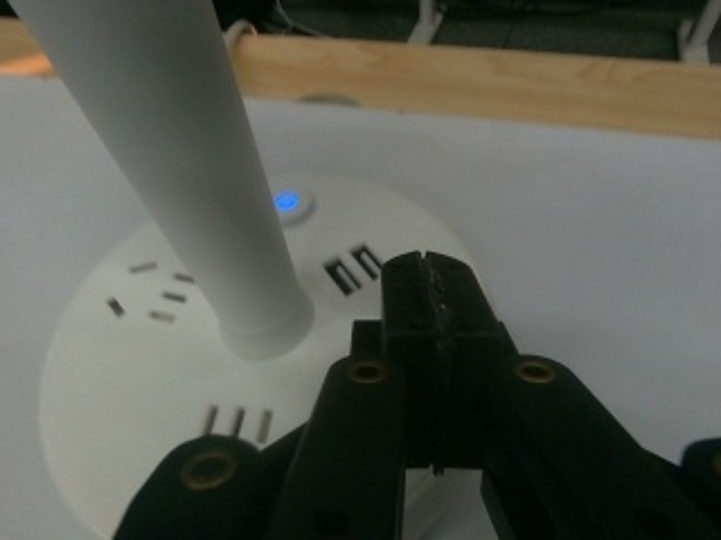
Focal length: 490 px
further back: point 48,82 or point 650,325:
point 48,82
the stem at pixel 167,169 distance from lens:
7.4 centimetres
more remote of point 61,511 and point 280,257:
point 61,511
camera range to point 521,239:
17.5 centimetres
proximity winner point 544,113 vs point 46,412:
point 46,412
point 61,511 → the stem at pixel 167,169 length:
11.0 centimetres
